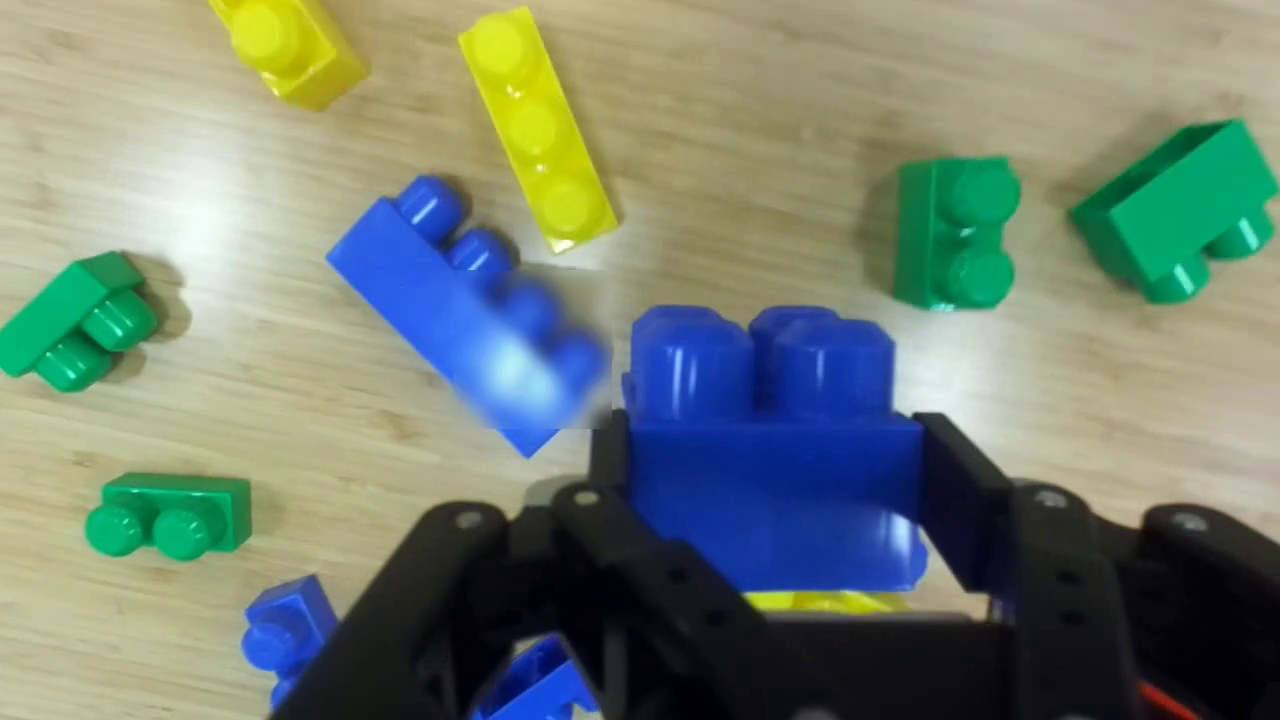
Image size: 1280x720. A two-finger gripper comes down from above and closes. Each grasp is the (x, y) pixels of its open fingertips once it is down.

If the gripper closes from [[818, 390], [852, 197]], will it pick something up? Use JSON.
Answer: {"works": false, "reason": "misses"}

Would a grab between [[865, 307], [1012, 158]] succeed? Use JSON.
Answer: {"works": false, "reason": "slips"}

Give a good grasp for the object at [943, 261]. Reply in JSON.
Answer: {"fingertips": [[892, 235], [1006, 234]]}

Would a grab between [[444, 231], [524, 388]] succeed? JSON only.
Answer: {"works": false, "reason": "too_narrow"}

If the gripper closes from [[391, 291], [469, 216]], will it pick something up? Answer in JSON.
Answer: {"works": false, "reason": "too_narrow"}

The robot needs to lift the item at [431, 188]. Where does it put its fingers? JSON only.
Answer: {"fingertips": [[433, 374], [552, 259]]}

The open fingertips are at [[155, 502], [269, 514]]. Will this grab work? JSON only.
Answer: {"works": false, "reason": "finger_hits_object"}

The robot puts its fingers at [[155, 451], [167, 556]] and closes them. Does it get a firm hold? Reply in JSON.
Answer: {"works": true}

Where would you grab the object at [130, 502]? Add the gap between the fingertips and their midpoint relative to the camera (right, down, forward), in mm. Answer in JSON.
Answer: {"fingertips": [[126, 444], [238, 567]], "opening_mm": 80, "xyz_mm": [-225, 71, 362]}

